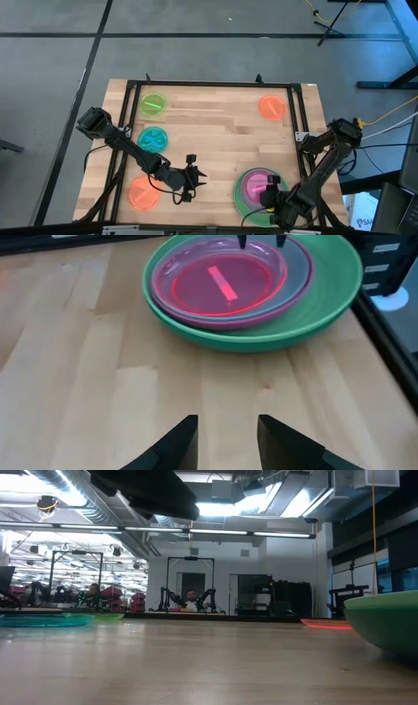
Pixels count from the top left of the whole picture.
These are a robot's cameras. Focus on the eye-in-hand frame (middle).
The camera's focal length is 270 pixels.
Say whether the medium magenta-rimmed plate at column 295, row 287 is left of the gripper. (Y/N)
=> N
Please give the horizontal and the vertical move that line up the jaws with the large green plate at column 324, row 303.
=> 0.122 m right / 0.034 m up
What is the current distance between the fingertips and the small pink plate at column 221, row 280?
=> 0.255 m
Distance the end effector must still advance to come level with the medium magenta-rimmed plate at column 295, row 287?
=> 0.207 m
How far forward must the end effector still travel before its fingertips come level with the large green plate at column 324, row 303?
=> 0.205 m
